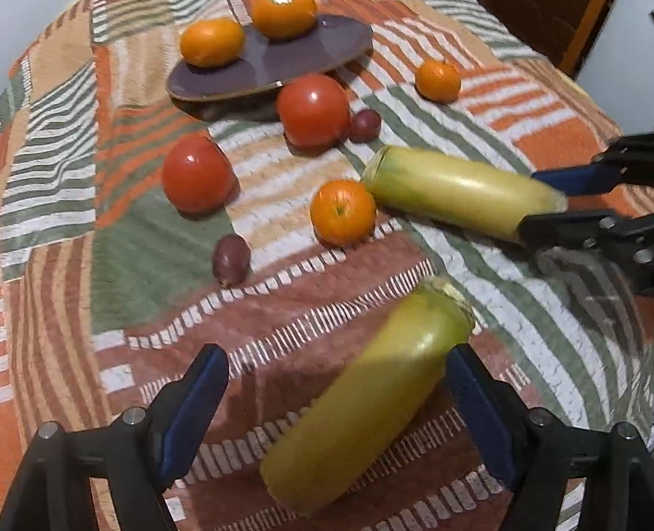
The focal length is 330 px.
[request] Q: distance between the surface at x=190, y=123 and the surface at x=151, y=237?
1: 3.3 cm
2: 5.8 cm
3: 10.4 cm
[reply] 3
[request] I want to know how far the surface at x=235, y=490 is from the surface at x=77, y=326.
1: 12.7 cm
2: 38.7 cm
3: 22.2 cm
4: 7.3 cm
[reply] 1
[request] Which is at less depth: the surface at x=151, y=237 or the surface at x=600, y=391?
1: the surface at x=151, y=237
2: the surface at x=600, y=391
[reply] 2
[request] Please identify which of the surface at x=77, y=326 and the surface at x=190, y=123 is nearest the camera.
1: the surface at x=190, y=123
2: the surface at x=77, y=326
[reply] 2
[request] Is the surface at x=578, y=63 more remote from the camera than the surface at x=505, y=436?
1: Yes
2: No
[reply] 1
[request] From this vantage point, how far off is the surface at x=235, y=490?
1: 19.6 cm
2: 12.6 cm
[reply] 2
